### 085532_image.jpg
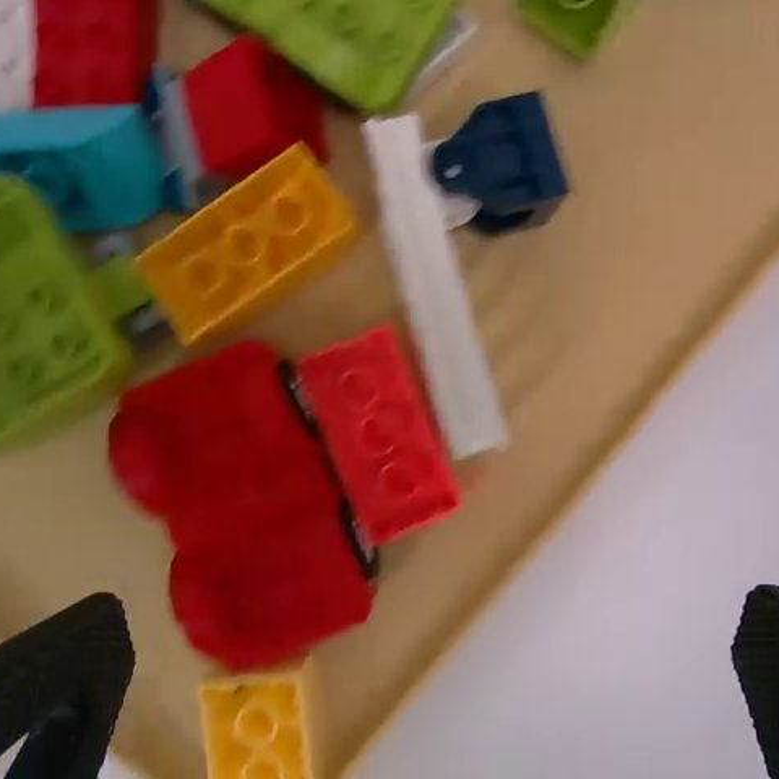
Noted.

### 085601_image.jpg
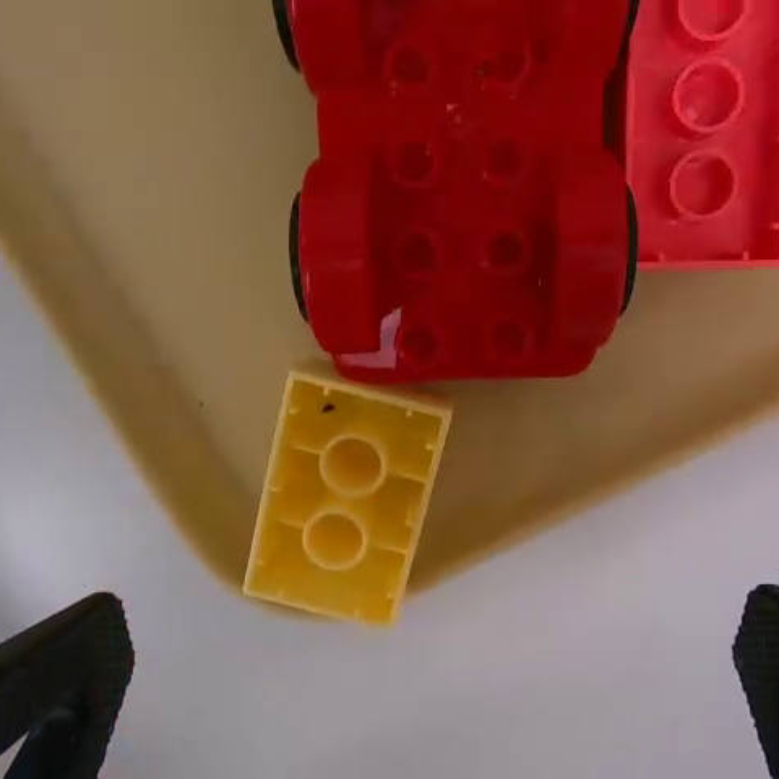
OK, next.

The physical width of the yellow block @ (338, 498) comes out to 3.4 centimetres.
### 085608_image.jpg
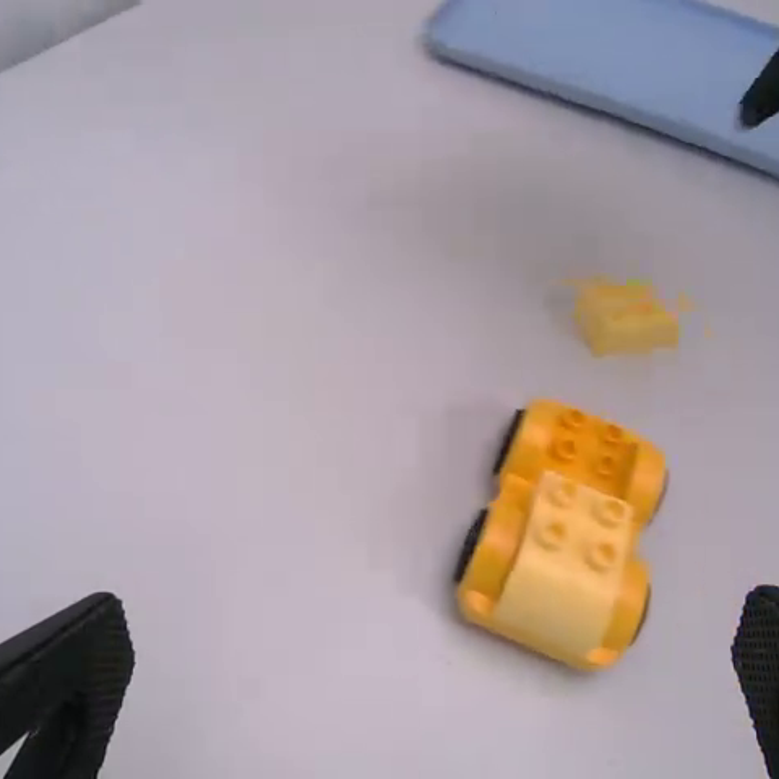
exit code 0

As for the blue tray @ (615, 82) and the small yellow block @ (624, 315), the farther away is the blue tray.
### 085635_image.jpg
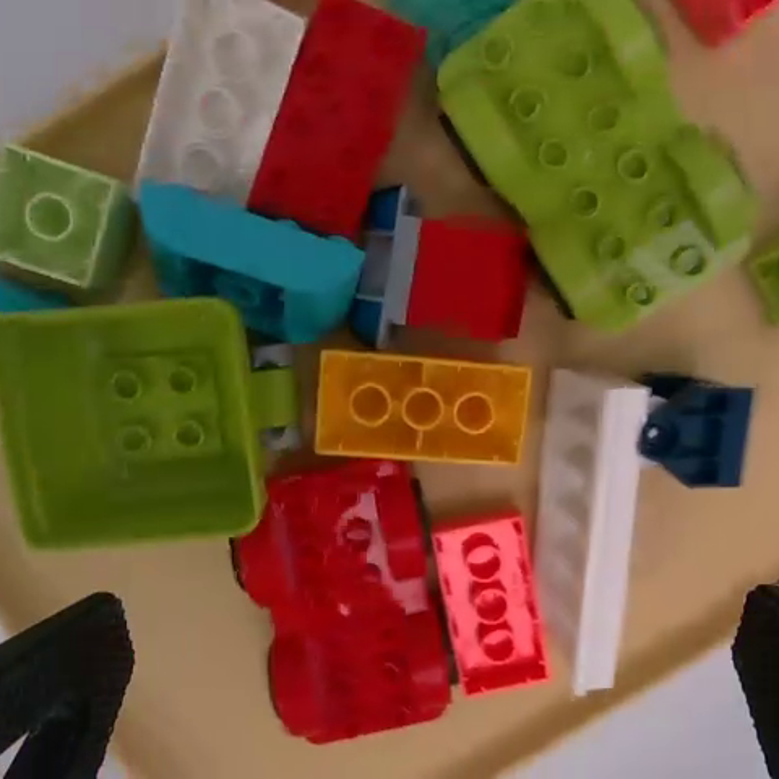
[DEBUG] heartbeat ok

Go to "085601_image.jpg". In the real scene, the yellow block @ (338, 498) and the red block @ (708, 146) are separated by 9.8 centimetres, point to point.
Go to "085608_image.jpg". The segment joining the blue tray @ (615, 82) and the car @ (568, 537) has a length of 41.9 centimetres.
